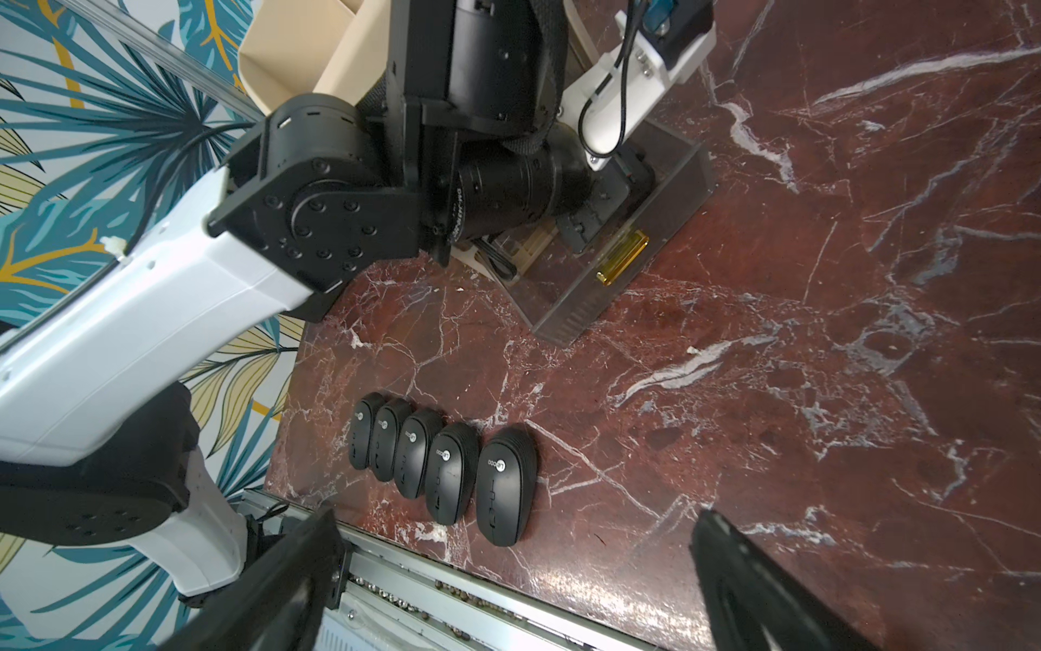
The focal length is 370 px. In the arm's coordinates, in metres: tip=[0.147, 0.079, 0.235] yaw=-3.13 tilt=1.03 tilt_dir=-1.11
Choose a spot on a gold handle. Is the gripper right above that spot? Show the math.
Gold handle: at (634, 242)
Spot straight below the gripper: (699, 509)
Gap right in the image: about -0.003 m
Gap up in the image: about 0.185 m
Image right, in the arm's axes = (cos(yaw), sin(yaw)) = (cos(-3.13), sin(-3.13)) = (-1.000, -0.012)
Image up, in the arm's axes = (-sin(yaw), cos(yaw)) = (0.012, -1.000)
Move = gap right * image right + gap up * image up = -0.003 * (-1.000, -0.012) + 0.185 * (0.012, -1.000) = (0.005, -0.185) m
Goal = tip + move = (0.147, 0.079) + (0.005, -0.185) = (0.152, -0.106) m
Distance to move = sqrt(0.005^2 + (-0.185)^2) = 0.185 m
Lined up (within 0.02 m)? 0.185 >= 0.02, so no
